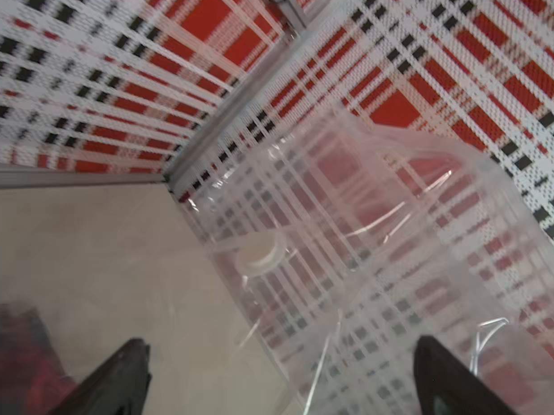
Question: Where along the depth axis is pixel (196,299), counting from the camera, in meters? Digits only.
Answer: 0.584

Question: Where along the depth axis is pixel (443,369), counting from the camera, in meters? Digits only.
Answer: 0.082

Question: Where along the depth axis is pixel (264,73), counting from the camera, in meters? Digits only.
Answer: 0.648

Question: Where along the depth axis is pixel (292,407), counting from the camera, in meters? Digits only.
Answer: 0.613

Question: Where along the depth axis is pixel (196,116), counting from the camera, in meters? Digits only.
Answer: 0.669

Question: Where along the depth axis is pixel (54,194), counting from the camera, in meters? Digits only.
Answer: 0.480

